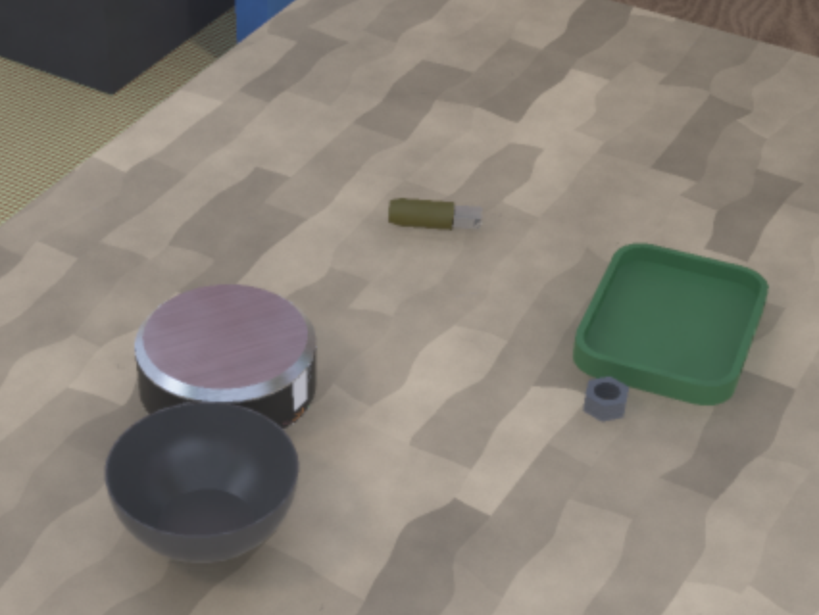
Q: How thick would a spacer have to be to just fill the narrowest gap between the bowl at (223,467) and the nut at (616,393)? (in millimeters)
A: 151
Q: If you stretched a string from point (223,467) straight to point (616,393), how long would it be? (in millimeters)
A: 192
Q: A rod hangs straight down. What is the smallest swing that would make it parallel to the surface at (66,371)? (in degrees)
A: 90
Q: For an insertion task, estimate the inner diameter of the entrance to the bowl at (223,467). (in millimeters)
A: 80
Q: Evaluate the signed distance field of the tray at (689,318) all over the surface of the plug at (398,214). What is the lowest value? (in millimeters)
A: 74
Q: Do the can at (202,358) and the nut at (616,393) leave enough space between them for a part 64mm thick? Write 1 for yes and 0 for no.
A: 1
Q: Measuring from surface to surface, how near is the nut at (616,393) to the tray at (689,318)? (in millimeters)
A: 8
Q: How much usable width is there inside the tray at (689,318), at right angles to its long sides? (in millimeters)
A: 72
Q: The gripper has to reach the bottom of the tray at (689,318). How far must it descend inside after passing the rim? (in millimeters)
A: 9
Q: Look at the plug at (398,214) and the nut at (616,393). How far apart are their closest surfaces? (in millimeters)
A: 137
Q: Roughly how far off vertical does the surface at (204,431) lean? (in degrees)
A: 21
